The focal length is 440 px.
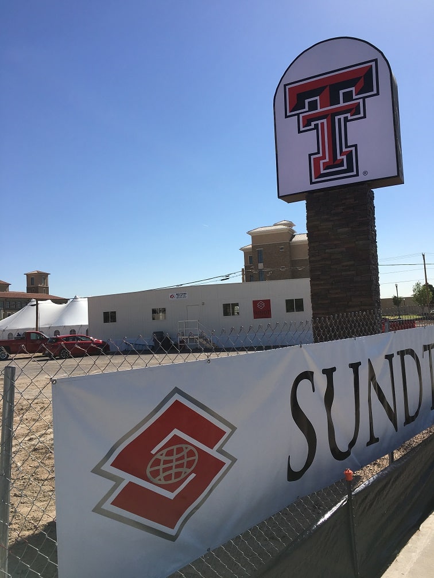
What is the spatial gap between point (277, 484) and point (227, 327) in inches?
1100

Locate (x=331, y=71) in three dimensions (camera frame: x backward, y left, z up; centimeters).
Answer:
(-877, -228, 432)

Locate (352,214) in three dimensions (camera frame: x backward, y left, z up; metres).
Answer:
(-8.67, -2.66, 1.47)

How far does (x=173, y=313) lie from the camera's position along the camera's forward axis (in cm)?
3309

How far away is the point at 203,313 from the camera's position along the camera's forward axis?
3228cm

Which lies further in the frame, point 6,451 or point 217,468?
point 217,468

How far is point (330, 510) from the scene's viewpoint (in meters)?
3.05

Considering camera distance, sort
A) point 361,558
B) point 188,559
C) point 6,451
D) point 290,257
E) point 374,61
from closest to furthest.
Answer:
point 6,451, point 188,559, point 361,558, point 374,61, point 290,257

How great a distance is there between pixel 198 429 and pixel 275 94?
331 inches

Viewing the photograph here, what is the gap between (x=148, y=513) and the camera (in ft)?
7.83

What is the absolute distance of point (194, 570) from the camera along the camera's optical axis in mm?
3535

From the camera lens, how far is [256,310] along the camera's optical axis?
101ft

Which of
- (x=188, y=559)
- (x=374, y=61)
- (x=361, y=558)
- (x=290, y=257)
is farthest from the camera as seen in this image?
(x=290, y=257)

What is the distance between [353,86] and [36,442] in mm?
8714

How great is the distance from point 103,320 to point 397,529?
33660mm

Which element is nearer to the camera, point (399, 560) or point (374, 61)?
point (399, 560)

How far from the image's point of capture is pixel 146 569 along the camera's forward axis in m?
2.39

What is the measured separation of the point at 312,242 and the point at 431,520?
5621 millimetres

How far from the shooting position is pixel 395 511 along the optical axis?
3.97m

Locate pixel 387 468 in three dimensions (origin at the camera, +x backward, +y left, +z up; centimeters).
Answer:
(-384, -149, -157)

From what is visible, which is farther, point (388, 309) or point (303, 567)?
point (388, 309)

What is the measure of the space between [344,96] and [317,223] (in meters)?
2.53

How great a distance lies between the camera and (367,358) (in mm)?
4750
